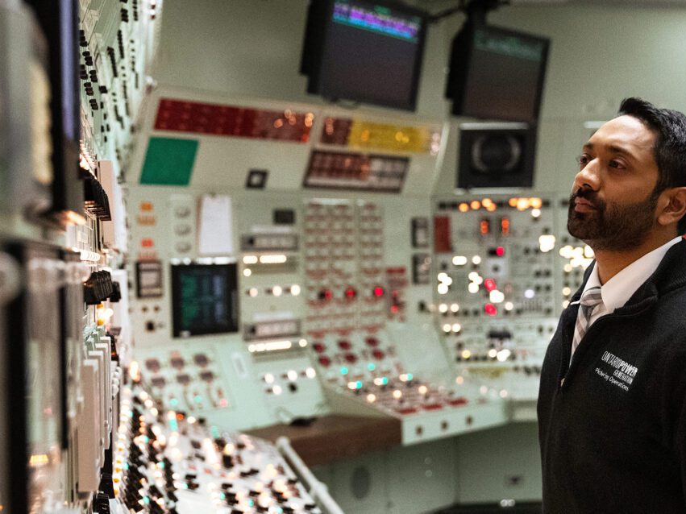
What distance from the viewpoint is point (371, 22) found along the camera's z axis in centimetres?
424

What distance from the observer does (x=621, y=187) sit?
59.8 inches

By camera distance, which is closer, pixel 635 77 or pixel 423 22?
pixel 423 22

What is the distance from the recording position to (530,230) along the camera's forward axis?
5568 millimetres

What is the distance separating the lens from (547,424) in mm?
1690

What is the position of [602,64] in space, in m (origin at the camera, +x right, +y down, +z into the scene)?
(1.70, -1.26, 5.46)

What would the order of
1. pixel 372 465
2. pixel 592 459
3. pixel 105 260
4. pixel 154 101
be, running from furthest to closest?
pixel 372 465, pixel 154 101, pixel 105 260, pixel 592 459

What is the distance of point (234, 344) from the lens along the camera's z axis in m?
4.42

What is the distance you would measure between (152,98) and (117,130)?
1.02 meters

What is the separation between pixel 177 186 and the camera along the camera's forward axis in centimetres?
425

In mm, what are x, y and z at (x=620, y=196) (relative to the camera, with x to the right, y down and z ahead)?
(505, -109, 1518)

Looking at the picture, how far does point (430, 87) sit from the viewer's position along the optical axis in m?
5.13

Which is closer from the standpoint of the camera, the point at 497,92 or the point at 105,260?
the point at 105,260

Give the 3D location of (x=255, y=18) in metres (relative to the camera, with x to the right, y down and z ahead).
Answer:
(-0.44, -1.21, 4.28)

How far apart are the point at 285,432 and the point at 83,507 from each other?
111 inches

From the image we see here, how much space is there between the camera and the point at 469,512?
5312 mm

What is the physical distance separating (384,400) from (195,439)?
4.68 ft

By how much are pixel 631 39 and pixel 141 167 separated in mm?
3354

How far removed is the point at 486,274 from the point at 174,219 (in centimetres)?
224

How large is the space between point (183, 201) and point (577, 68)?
279 centimetres

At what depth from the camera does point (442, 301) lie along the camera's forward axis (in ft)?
18.0

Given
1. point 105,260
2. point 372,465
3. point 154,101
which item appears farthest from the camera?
point 372,465

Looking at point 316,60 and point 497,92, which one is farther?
point 497,92
